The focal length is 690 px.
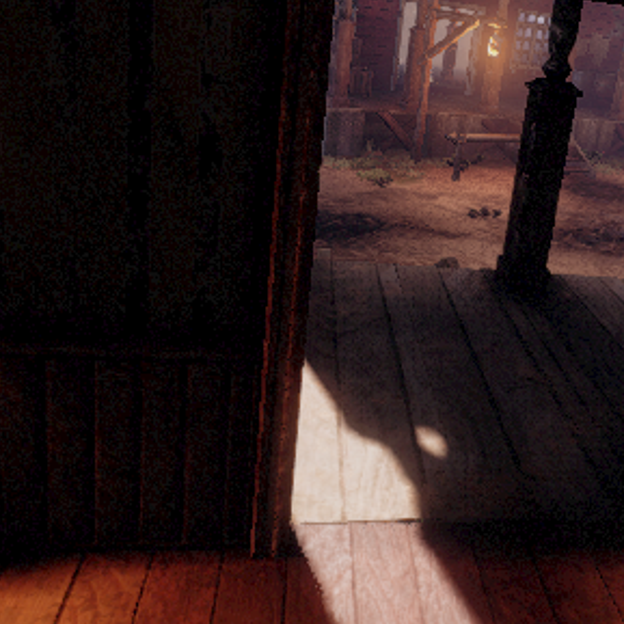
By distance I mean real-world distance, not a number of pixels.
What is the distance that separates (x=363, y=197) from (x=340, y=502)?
841 centimetres

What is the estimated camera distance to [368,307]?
4944 mm

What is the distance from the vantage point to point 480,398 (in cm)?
393

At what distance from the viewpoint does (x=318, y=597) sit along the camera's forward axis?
2747 mm

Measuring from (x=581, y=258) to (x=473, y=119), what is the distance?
613 cm

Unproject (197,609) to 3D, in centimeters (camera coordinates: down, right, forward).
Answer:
(100, -36, 270)

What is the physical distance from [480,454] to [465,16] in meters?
10.5

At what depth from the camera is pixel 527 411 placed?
3.83 m

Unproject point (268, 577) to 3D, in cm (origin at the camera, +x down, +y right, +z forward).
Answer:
(96, -12, 283)

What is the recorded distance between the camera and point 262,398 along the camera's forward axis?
2.62 m

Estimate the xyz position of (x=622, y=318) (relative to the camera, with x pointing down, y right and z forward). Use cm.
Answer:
(6, 237, 501)

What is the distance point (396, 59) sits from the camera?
15994 millimetres

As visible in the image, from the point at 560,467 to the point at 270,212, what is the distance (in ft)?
6.59

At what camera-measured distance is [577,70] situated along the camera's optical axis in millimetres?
17447

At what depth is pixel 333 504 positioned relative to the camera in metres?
3.16

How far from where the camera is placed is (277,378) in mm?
2578

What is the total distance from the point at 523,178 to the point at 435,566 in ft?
10.3

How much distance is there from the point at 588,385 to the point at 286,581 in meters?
2.26
